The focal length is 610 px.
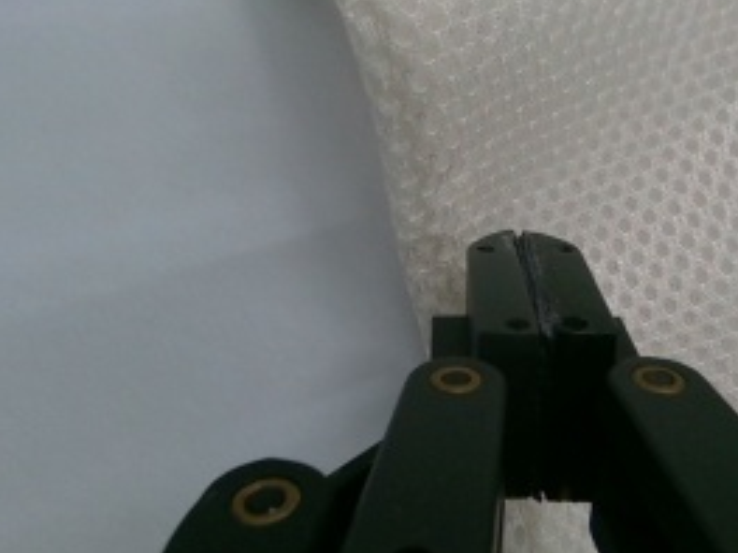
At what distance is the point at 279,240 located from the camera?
134mm

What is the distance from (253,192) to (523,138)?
67 millimetres

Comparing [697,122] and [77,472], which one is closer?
[77,472]

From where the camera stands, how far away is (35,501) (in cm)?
11.3

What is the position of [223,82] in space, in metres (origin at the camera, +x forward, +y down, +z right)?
(0.142, -0.043, -0.032)

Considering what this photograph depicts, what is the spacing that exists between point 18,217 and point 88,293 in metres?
0.020

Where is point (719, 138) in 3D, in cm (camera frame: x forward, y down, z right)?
(15.8, -3.9, 9.8)

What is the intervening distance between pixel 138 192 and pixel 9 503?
2.39 inches

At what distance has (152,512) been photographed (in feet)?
0.383

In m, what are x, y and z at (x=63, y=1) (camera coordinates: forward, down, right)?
(0.144, -0.061, -0.066)

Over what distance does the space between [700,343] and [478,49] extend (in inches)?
3.66

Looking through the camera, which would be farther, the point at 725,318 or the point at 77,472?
the point at 725,318

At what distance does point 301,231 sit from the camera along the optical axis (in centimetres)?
13.5

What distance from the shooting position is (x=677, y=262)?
151 mm

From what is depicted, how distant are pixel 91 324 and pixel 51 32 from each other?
0.066m

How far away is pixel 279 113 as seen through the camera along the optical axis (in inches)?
5.61

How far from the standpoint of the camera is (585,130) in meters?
0.155

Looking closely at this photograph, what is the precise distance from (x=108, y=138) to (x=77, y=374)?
4.9cm

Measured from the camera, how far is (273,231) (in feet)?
0.440

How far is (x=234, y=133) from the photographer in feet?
0.457
